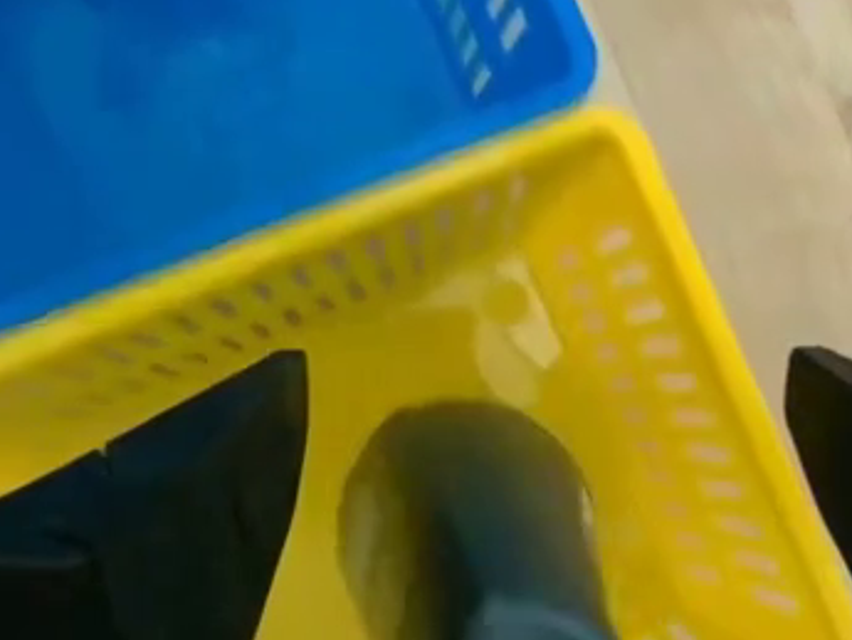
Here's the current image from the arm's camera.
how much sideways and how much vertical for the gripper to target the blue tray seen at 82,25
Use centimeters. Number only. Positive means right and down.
(-10.0, -3.9)
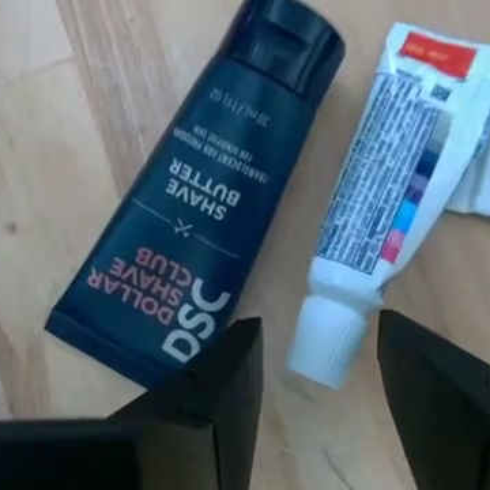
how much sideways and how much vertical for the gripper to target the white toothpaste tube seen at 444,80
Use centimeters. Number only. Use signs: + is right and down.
(3.1, -5.8)
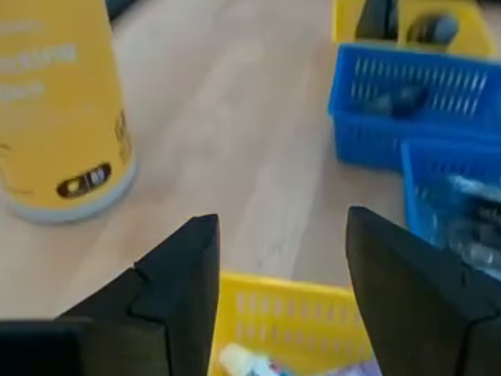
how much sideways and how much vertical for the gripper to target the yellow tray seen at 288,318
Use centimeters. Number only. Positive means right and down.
(1.7, 11.9)
